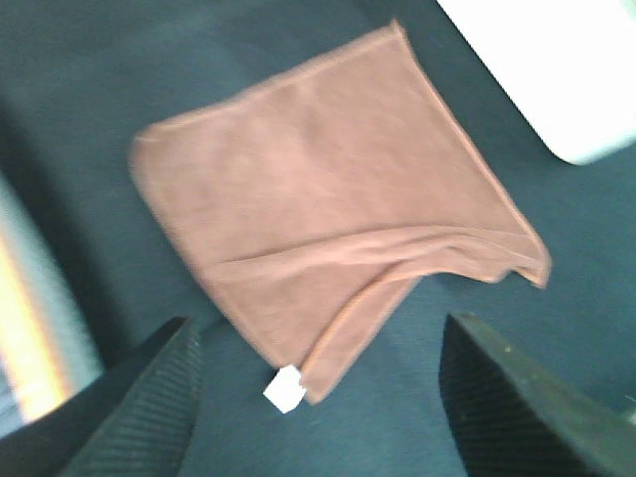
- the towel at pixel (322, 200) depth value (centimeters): 50.9
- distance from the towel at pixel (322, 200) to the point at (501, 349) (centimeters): 41.6
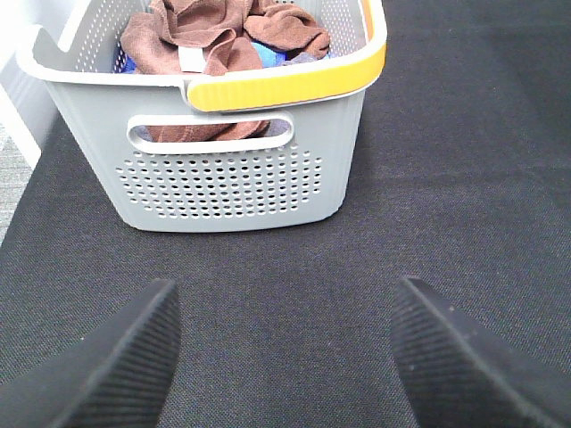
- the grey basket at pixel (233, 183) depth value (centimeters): 36.3
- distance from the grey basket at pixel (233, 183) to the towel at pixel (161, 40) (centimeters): 21.9
